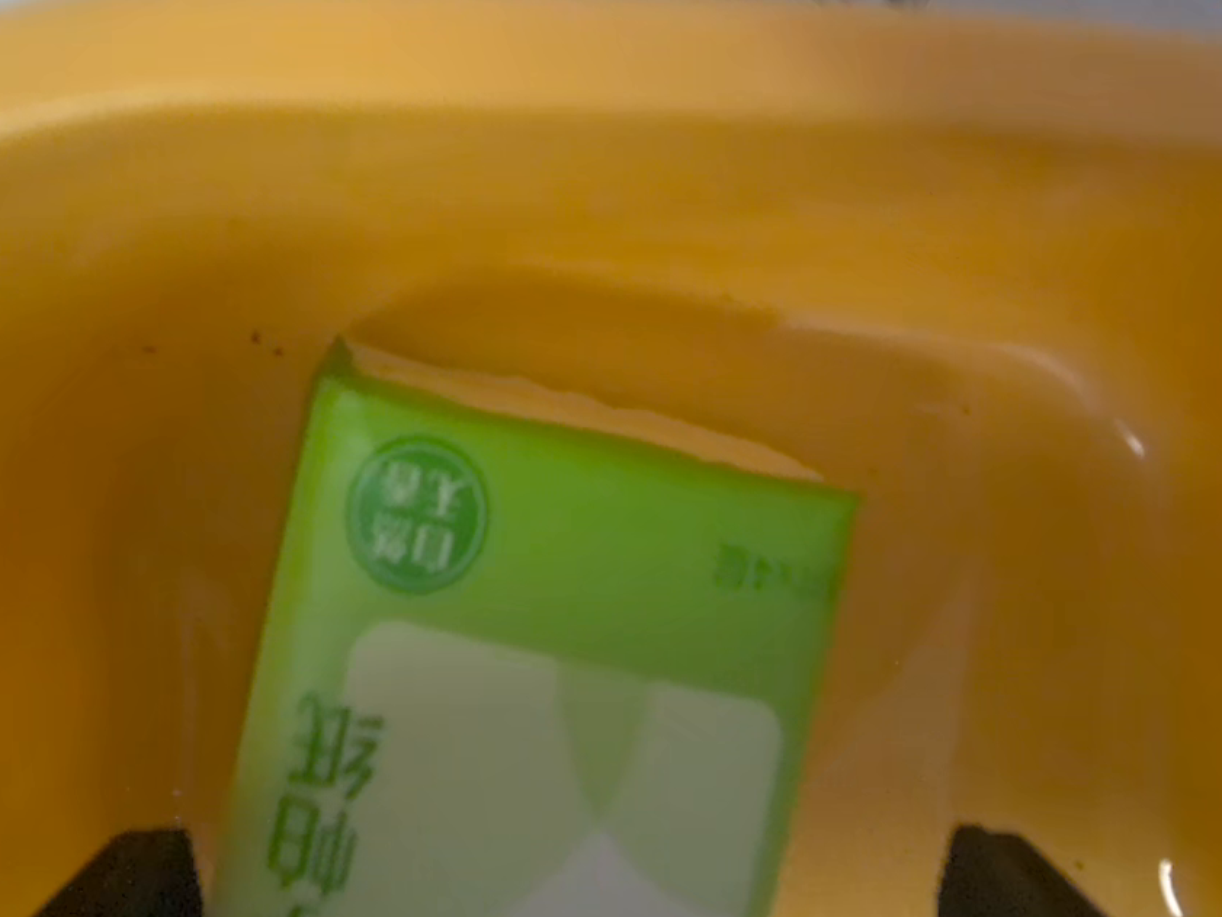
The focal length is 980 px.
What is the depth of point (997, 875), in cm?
9.0
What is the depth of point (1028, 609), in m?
0.12
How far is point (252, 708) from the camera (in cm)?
8.5
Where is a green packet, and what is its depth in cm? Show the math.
Location: (552, 602)
Edge pixels: (234, 787), (770, 899)
Apparent size = sqrt((770 - 234)^2 + (899 - 787)^2) = 548 px
Real size: about 4.8 cm
Distance = focal length * real size / apparent size = 980 * 4.8 / 548 = 8.6 cm
